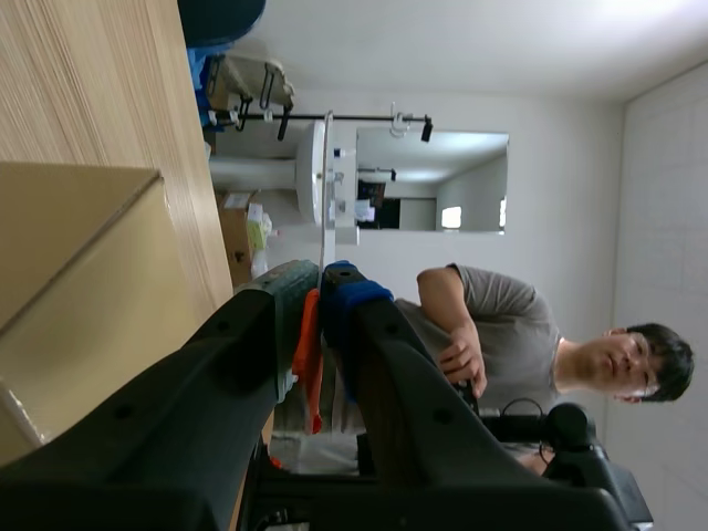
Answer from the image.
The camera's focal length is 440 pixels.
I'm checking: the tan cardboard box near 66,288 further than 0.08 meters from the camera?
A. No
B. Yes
B

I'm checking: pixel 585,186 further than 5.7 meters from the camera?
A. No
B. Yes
A

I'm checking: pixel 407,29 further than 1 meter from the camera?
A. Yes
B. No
A

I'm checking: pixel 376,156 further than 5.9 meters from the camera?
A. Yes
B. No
B

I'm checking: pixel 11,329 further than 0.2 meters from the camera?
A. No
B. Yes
A

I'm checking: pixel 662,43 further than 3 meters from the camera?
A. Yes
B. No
B

